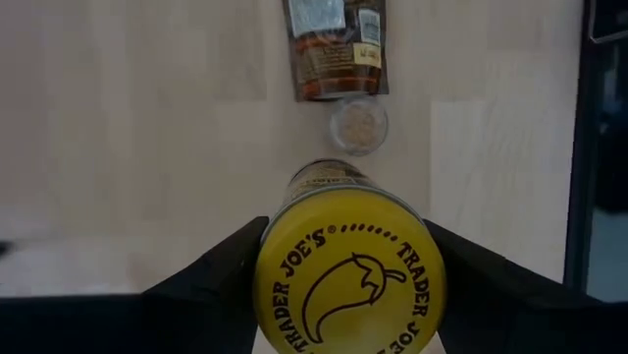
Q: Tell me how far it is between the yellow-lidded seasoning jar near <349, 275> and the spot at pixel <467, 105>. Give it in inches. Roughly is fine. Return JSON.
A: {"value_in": 9}
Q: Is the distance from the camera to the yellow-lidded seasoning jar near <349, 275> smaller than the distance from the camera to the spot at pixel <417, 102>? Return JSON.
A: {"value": true}
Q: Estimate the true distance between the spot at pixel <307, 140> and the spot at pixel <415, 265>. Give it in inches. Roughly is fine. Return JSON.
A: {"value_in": 7}
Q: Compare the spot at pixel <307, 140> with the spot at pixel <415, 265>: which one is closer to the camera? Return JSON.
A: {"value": "spot at pixel <415, 265>"}
